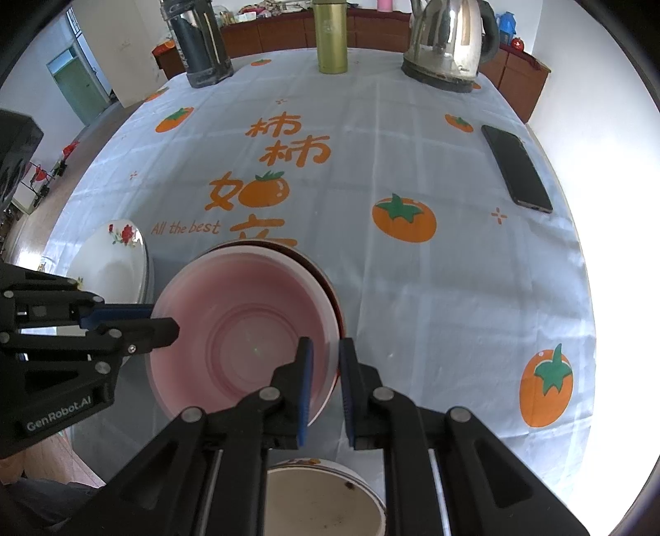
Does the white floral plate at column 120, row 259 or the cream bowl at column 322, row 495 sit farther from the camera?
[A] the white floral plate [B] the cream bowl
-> [A] the white floral plate
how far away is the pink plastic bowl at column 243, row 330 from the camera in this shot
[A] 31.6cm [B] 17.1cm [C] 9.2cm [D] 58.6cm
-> [B] 17.1cm
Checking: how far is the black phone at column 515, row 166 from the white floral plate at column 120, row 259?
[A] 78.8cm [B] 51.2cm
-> [B] 51.2cm
